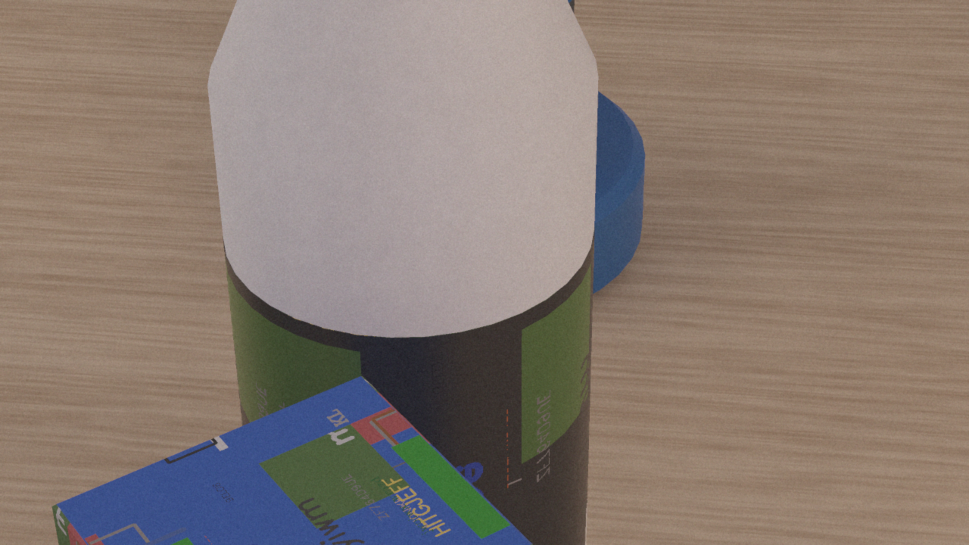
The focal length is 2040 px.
the surface at (237,397) z distance from camera (inches):
24.0
point-to-point distance the surface at (838,253)–the surface at (550,228) (inches):
11.7
distance the surface at (237,397) to the surface at (419,334) (inches):
9.2
the surface at (596,329) depth (inches):
25.0
